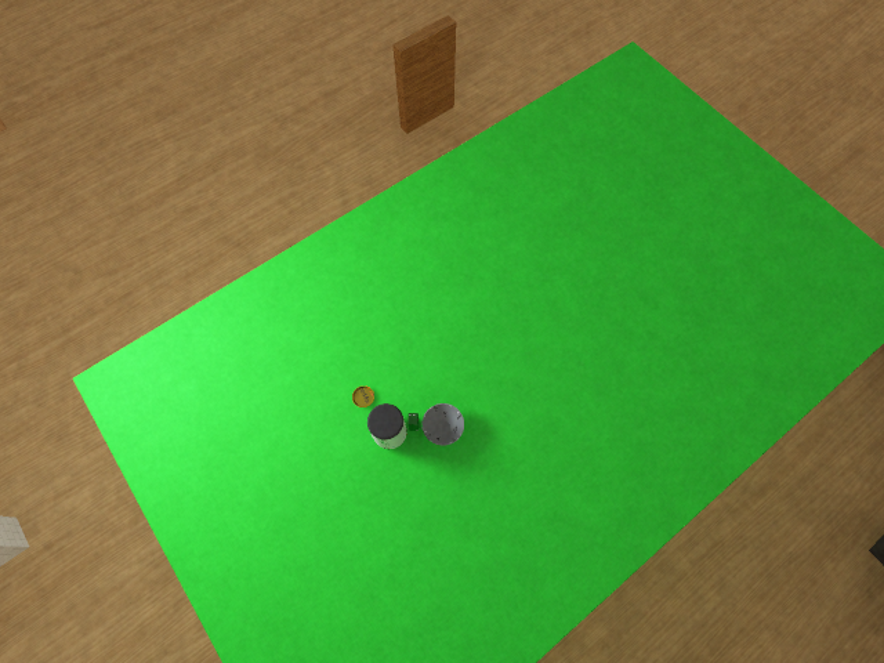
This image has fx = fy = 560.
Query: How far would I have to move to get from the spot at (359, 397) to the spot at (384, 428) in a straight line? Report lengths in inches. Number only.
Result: 6.3
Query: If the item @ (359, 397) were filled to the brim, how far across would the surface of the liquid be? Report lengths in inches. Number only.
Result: 1.9
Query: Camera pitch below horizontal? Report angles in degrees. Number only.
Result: 68
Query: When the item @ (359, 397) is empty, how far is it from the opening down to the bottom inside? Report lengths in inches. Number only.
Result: 0.2
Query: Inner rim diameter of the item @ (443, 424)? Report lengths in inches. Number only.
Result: 3.4
